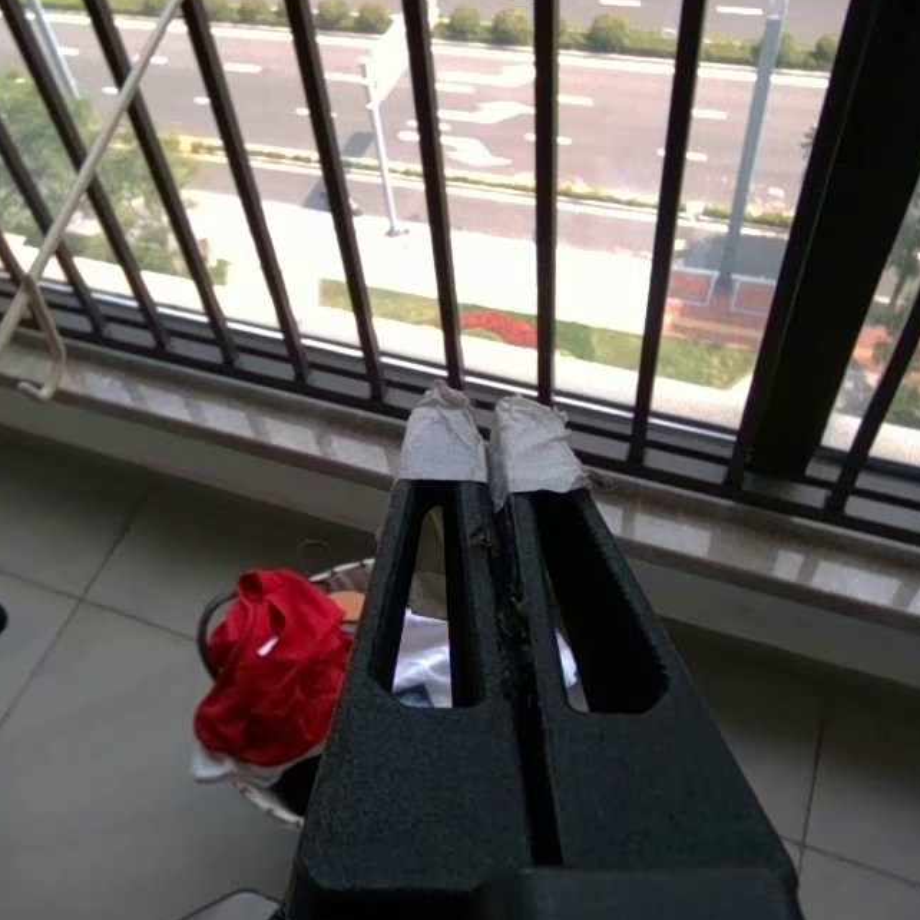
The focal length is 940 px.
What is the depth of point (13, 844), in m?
1.396
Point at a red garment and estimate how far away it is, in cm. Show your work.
Pixel: (268, 704)
Edges: (251, 762), (296, 574)
Span in the image = √((296 - 251)² + (762 - 574)²) = 193 px
True span ≈ 22.2 cm
Distance = focal length · true span / span in the image = 940 · 22.2 / 193 = 108.1 cm
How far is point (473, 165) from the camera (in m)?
1.004
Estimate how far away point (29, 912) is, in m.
1.337
